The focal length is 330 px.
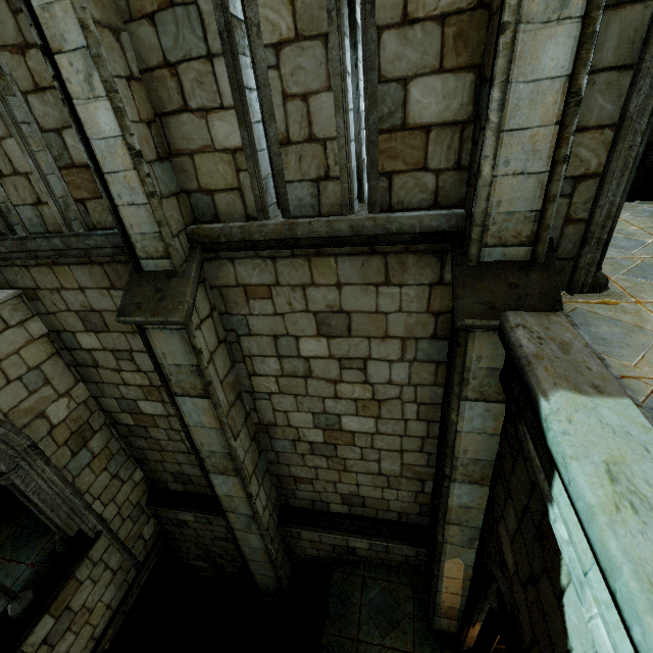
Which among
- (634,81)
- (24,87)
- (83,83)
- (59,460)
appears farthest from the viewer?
(59,460)

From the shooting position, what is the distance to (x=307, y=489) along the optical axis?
645cm

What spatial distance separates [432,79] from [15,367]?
6555mm

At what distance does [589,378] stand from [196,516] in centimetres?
796

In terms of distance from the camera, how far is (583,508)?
1.55 m

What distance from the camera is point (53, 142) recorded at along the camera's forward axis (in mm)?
3664

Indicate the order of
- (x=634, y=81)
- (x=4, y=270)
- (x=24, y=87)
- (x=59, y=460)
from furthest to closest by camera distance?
(x=59, y=460) → (x=4, y=270) → (x=24, y=87) → (x=634, y=81)

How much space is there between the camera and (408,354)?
4.23 meters

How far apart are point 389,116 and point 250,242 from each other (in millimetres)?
1884

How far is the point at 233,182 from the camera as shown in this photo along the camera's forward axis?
3.53 meters

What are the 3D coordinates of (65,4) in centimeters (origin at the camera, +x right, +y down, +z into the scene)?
(-208, -257, 261)

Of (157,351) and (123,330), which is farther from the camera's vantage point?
(123,330)

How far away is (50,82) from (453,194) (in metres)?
4.22

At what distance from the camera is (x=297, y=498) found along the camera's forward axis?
671 cm

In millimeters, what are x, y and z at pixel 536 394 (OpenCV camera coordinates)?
(1350, 437, 2102)

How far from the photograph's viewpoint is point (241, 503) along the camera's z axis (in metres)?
5.66

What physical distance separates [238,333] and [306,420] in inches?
73.6

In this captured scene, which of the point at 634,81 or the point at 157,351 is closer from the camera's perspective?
the point at 634,81

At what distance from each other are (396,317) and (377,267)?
2.27ft

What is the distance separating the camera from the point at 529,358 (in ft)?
7.69

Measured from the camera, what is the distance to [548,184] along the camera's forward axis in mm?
2631

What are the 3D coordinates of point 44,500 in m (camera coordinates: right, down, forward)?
(-4.75, 2.93, 5.49)
